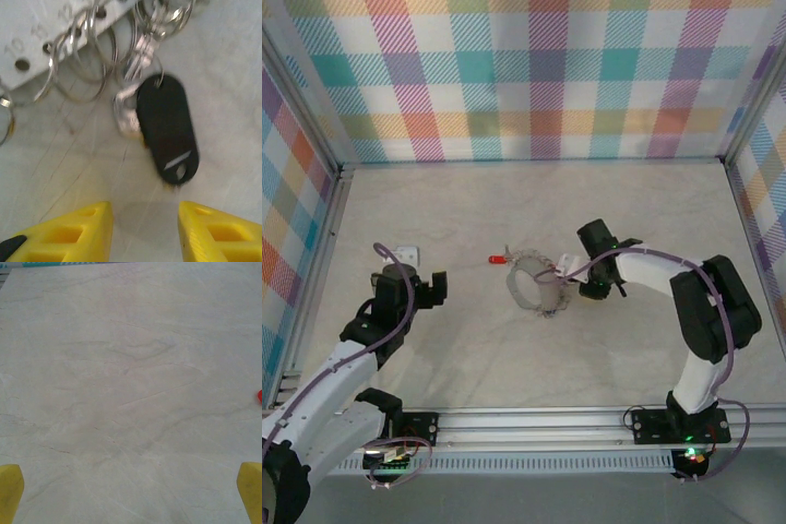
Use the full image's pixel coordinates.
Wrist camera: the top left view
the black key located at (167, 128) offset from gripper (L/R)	right 9 millimetres
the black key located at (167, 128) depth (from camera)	87 millimetres
